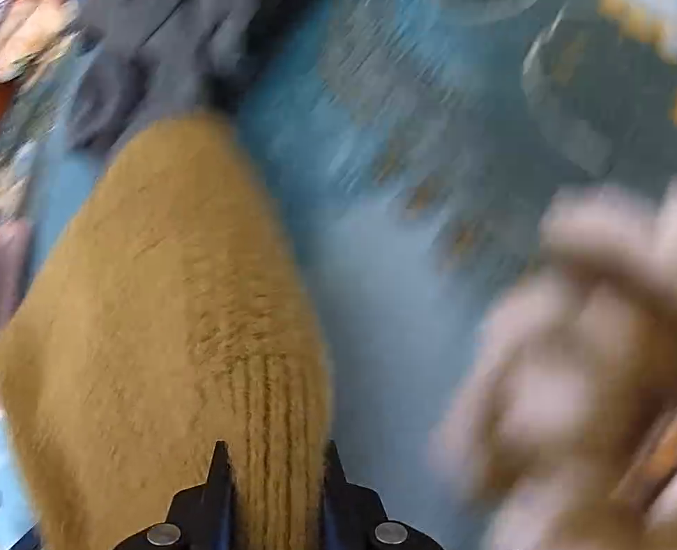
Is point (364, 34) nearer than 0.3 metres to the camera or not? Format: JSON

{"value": true}

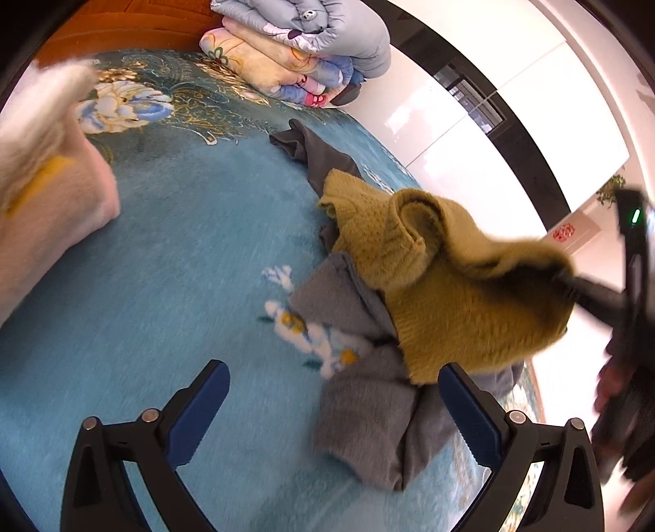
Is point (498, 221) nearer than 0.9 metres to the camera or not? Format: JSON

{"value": false}

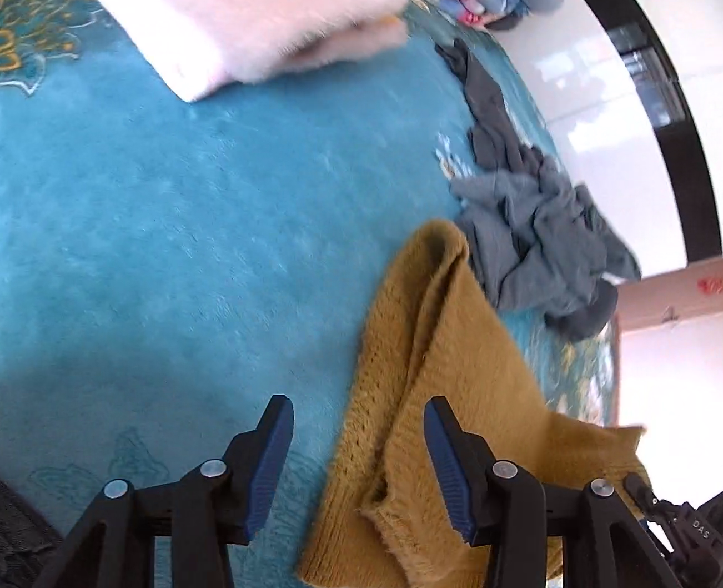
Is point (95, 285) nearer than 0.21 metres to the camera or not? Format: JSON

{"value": true}

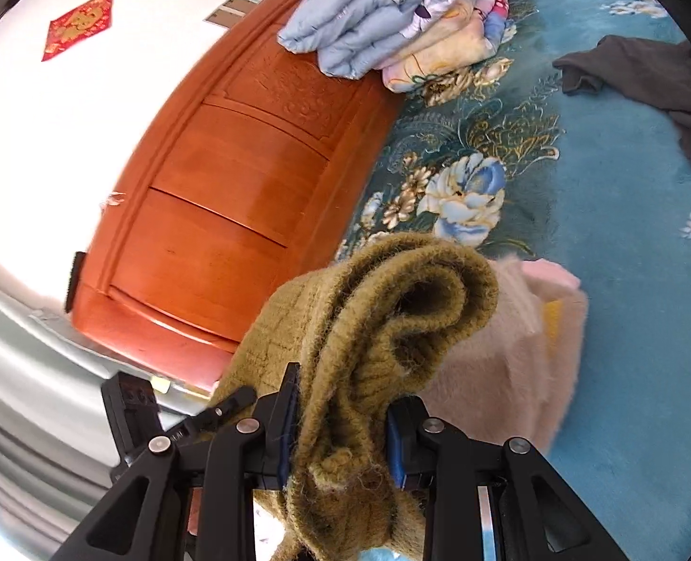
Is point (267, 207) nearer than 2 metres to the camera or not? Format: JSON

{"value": true}

